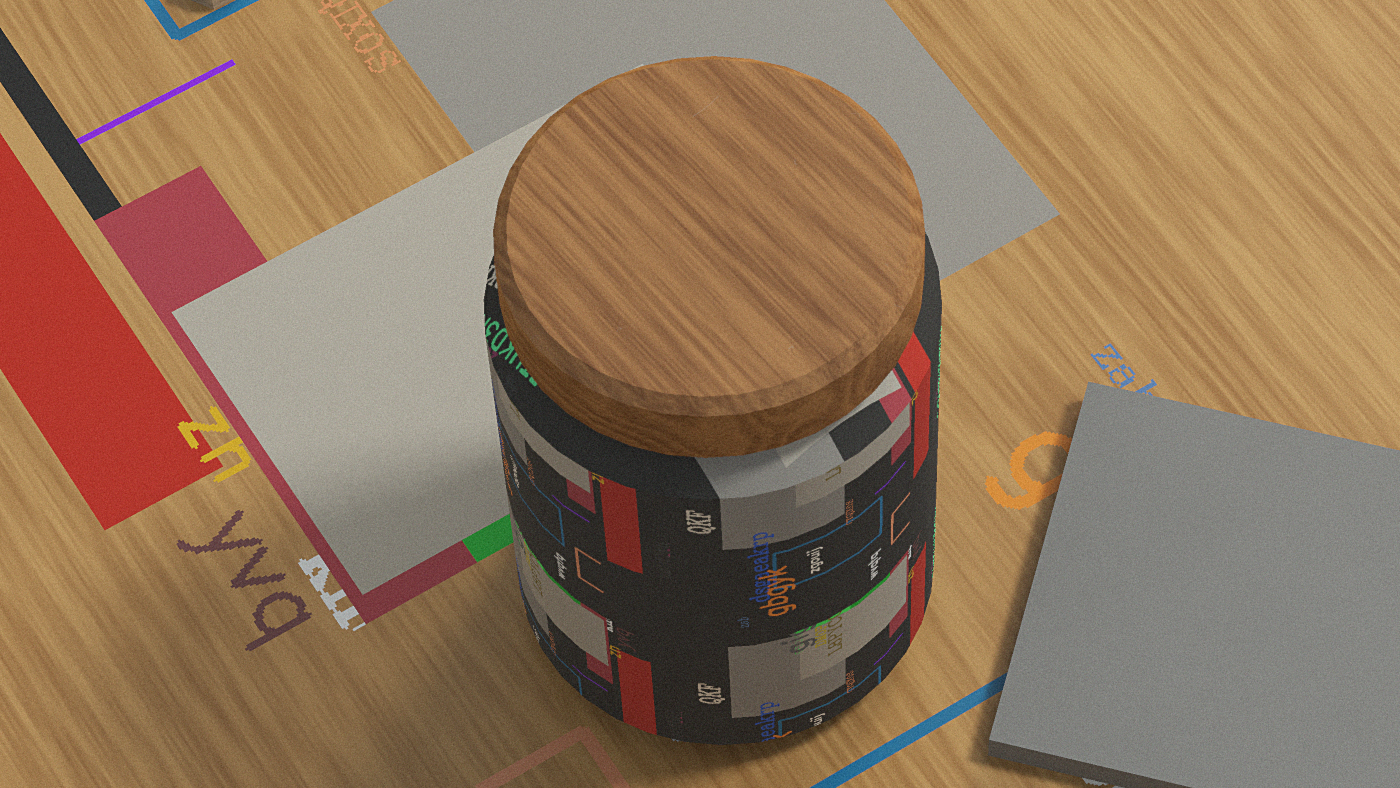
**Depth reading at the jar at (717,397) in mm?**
Approximately 597 millimetres

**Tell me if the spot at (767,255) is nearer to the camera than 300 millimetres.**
No

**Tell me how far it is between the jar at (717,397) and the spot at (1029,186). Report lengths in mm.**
Approximately 153 millimetres

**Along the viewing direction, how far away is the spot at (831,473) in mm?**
Approximately 614 millimetres

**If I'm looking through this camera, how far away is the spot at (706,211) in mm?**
Approximately 612 millimetres

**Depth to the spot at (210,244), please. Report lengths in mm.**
Approximately 734 millimetres

